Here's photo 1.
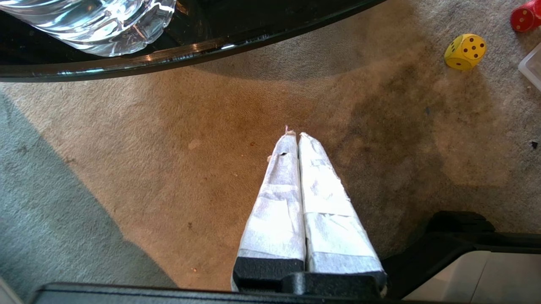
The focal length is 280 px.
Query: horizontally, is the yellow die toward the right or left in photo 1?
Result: right
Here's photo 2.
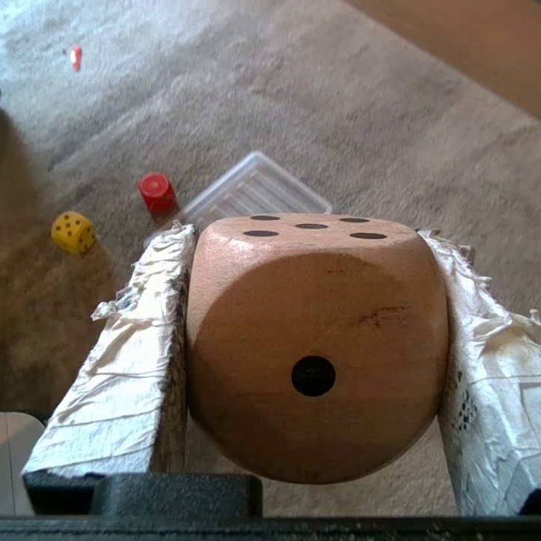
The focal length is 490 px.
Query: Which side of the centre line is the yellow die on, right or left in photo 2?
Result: left
